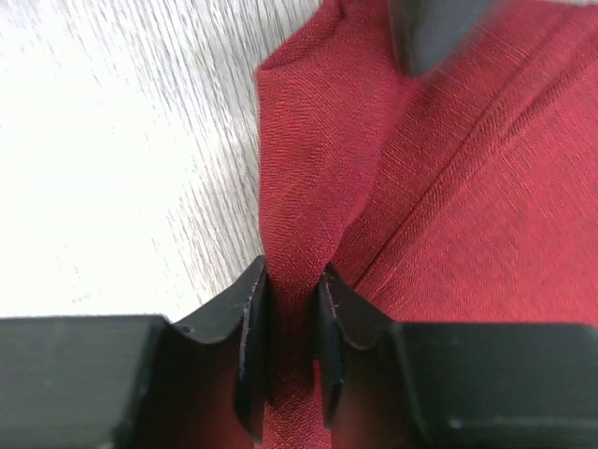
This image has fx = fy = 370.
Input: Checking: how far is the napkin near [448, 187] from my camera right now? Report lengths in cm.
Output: 14.8 centimetres.
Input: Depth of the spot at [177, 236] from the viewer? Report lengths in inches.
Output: 5.8 inches.
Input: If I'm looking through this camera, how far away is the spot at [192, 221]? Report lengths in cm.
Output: 14.6 centimetres.
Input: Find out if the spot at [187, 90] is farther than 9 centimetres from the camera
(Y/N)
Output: Y.
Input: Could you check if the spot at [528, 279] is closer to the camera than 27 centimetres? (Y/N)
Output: Y.
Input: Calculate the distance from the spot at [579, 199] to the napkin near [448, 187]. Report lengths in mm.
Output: 61 millimetres.
